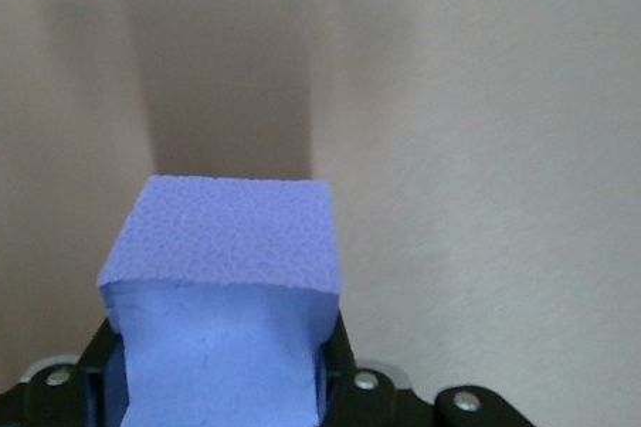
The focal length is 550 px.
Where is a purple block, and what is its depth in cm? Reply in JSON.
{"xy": [220, 278], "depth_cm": 13.1}
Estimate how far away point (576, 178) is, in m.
0.206
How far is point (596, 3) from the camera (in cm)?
19.2
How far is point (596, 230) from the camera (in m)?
0.210
